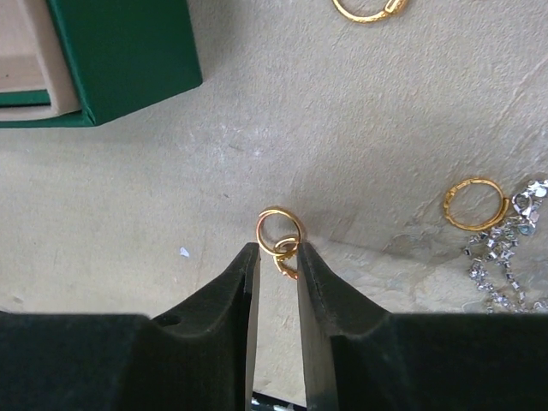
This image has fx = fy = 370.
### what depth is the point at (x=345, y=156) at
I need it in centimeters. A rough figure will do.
14 cm

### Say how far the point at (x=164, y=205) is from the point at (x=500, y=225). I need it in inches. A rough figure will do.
6 in

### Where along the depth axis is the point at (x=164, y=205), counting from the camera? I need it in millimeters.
180 mm

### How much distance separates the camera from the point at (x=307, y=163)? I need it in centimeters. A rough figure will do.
15 cm

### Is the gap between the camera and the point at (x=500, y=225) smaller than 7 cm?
no

